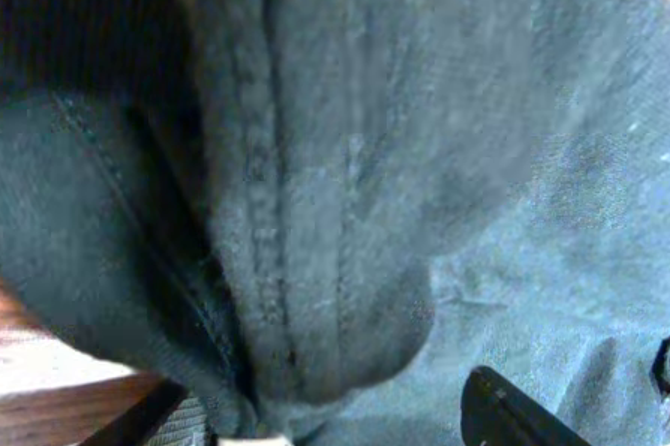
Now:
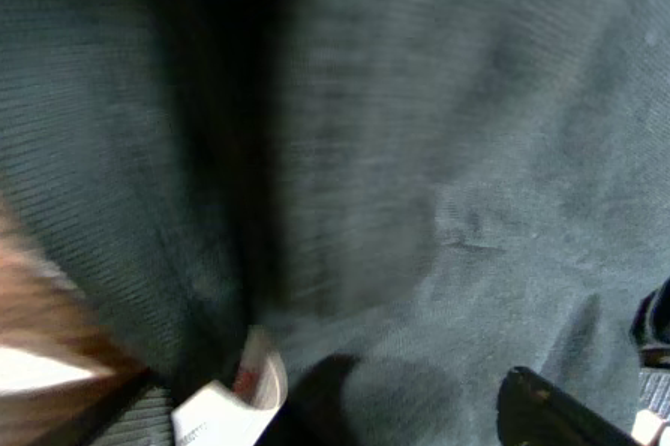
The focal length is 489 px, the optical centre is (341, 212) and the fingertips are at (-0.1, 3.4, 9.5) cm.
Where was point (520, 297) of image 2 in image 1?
[526, 350]
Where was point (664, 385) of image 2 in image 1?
out of view
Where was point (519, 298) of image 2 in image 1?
[525, 351]
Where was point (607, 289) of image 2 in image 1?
[622, 335]
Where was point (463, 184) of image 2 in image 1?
[455, 251]
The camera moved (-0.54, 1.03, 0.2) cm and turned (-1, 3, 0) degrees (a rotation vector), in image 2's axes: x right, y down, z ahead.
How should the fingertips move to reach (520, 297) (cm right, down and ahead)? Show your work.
Same point in image 1: (526, 350)
Lens distortion: small
Without the rotation = (526, 350) rotated by (1, -3, 0) degrees = (496, 338)
Disparity in y = 338 - 297 = 41 px
Pixels from centre = 338 - 212 = 126 px
Depth = (focal length × move down - pixels from centre × move ahead) / disparity = (489 × 1.03 - 126 × 0.2) / 41 = (503.67 - 25.2) / 41 = 478.47 / 41 = 11.7 cm
Right of the camera = (x - centre x) × depth / focal length = (520 - 341) × 11.7 / 489 = 4.3 cm
Down from the camera = (y - centre y) × depth / focal length = (297 - 212) × 11.7 / 489 = 2.0 cm
From the fingertips = (right, down, depth) - fingertips = (4.3, 2.0, 11.7) - (-0.1, 3.4, 9.5) = (4.4, -1.4, 2.2) cm
Would the fingertips close on that exact spot? no
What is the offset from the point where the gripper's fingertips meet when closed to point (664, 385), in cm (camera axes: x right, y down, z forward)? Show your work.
Same point in image 1: out of view, so can't triangulate
Depth ≈ 19.3 cm
Right of the camera ≈ 12.9 cm
Down from the camera ≈ 6.9 cm
From the fingertips = (right, down, depth) - fingertips = (12.9, 6.9, 19.3) - (-0.1, 3.4, 9.5) = (13.0, 3.5, 9.8) cm
Would the fingertips close on that exact spot? no
